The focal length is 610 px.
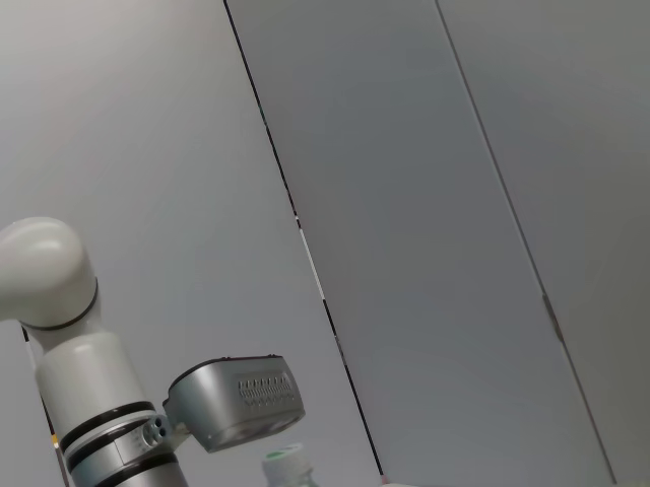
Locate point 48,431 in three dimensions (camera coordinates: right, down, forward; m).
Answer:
(-0.350, 0.231, 0.768)

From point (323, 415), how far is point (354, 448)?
0.235 ft

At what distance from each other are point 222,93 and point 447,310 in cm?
49.5

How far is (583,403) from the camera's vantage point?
60.7cm

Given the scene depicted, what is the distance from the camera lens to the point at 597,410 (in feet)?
1.950

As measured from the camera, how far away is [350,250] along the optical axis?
86.7 cm

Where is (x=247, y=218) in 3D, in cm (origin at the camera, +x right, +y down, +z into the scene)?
(-12.8, -4.0, 93.5)

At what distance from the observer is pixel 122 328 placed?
829 mm

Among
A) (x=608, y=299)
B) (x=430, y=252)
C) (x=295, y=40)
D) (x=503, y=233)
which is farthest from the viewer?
(x=295, y=40)

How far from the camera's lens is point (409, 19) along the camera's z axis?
0.668 m

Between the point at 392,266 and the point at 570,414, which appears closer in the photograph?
the point at 570,414

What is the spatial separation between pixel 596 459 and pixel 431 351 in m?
0.227

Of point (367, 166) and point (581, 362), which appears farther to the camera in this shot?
point (367, 166)

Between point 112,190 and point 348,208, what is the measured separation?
330mm

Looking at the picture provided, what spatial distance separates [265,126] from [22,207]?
14.57 inches

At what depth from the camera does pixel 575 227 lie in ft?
1.855

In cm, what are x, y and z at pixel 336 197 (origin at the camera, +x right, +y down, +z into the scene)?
(0.7, -6.7, 86.4)

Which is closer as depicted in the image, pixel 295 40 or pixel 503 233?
pixel 503 233

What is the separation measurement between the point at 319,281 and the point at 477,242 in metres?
0.346

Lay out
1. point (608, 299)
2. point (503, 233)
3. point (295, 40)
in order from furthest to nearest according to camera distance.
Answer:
1. point (295, 40)
2. point (503, 233)
3. point (608, 299)

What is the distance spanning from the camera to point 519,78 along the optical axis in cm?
57.4

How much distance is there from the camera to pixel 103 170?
2.824 ft

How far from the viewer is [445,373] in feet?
2.502
